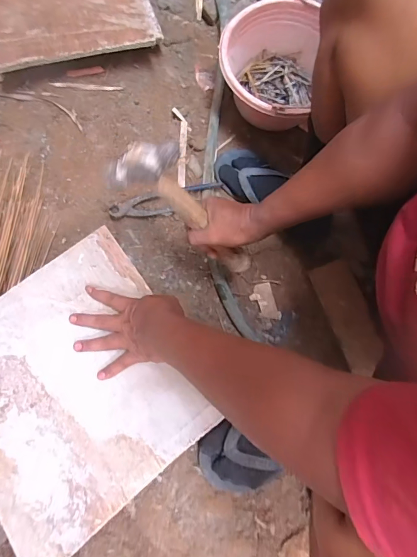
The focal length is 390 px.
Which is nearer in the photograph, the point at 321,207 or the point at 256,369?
the point at 256,369

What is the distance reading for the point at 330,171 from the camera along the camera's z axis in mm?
431

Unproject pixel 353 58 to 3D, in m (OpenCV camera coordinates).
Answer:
(0.153, -0.236, 0.388)

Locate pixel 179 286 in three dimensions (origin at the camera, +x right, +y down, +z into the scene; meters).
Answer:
(-0.058, 0.003, 0.747)

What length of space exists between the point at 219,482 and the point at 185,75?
79.1 cm

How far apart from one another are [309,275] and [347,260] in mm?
78

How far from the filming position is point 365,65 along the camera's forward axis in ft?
1.252

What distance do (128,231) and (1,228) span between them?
22.8cm

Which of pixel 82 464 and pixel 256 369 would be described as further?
pixel 82 464

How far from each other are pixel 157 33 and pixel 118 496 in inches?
31.31

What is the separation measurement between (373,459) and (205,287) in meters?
0.517

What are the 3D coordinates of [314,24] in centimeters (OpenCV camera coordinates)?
(21.3, -51.6, 71.6)

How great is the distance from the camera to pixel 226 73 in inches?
25.83

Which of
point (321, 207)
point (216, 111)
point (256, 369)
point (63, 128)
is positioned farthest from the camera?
point (216, 111)

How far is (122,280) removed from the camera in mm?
593

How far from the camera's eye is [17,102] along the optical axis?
71.6cm

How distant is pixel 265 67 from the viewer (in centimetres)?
79.5

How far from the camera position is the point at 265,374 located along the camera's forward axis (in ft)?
1.165

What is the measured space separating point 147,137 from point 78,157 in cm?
15.2

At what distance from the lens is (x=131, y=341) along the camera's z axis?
0.547 metres

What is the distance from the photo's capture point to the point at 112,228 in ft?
2.381

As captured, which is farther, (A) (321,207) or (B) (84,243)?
(B) (84,243)

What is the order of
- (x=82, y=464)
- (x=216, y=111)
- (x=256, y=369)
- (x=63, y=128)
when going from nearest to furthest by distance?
(x=256, y=369), (x=82, y=464), (x=63, y=128), (x=216, y=111)
